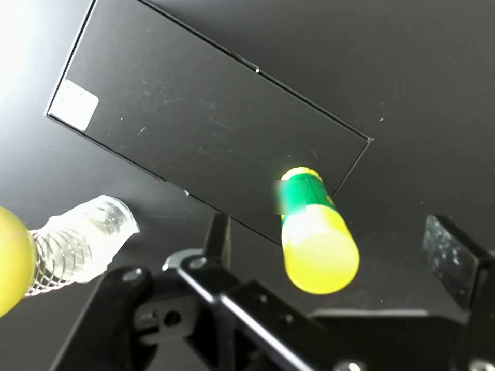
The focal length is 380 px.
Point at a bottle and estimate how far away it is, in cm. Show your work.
Location: (83, 235)
Edge pixels: (62, 214), (90, 280)
Apparent size = sqrt((90 - 62)**2 + (280 - 214)**2) = 72 px
Physical size ~ 5.5 cm
Distance from the camera = focal length * physical size / apparent size = 380 * 5.5 / 72 = 29.0 cm
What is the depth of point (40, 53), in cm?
32.1
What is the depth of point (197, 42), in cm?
24.0
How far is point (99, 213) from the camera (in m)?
0.32
